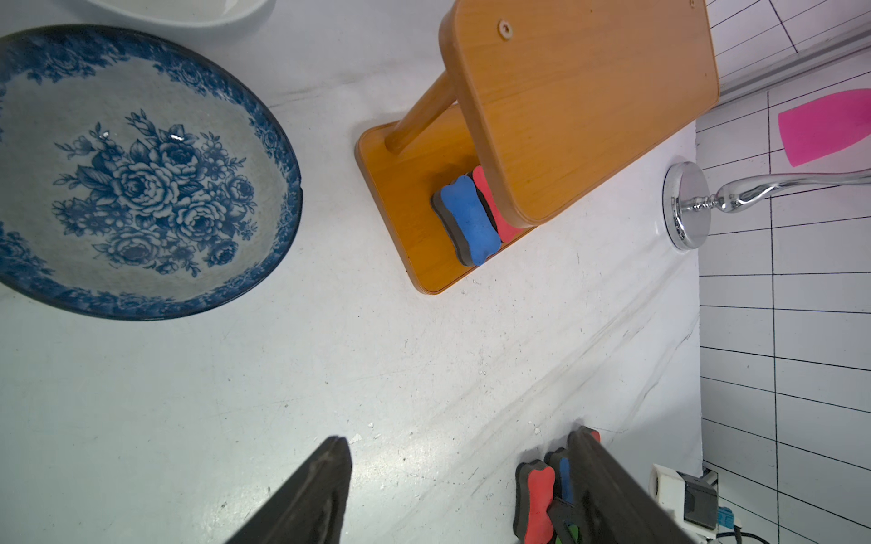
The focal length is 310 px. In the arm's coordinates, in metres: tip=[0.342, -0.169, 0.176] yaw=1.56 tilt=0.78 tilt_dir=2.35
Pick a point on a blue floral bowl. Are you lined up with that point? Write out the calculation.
Blue floral bowl: pixel (141, 173)
Where the gripper would land if it went straight down: (328, 357)
Offset right in the image ≈ -0.100 m
Offset up in the image ≈ 0.106 m
Image right, in the arm's axes = (cos(yaw), sin(yaw)) = (cos(1.56), sin(1.56)) = (0.011, 1.000)
Image up, in the arm's axes = (-sin(yaw), cos(yaw)) = (-1.000, 0.011)
Move = offset right * image right + offset up * image up = -0.100 * (0.011, 1.000) + 0.106 * (-1.000, 0.011) = (-0.107, -0.099) m
Target = tip + move = (0.342, -0.169) + (-0.107, -0.099) = (0.235, -0.268) m
Distance to move = sqrt((-0.107)^2 + (-0.099)^2) = 0.146 m
Lined up (within 0.02 m)? 0.146 >= 0.02, so no
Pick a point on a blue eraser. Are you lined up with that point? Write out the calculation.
Blue eraser: pixel (468, 219)
Where the gripper would land if it went straight down: (328, 357)
Offset right in the image ≈ 0.105 m
Offset up in the image ≈ 0.102 m
Image right, in the arm's axes = (cos(yaw), sin(yaw)) = (cos(1.56), sin(1.56)) = (0.011, 1.000)
Image up, in the arm's axes = (-sin(yaw), cos(yaw)) = (-1.000, 0.011)
Move = offset right * image right + offset up * image up = 0.105 * (0.011, 1.000) + 0.102 * (-1.000, 0.011) = (-0.101, 0.106) m
Target = tip + move = (0.342, -0.169) + (-0.101, 0.106) = (0.241, -0.063) m
Distance to move = sqrt((-0.101)^2 + 0.106^2) = 0.146 m
Lined up (within 0.02 m)? 0.146 >= 0.02, so no
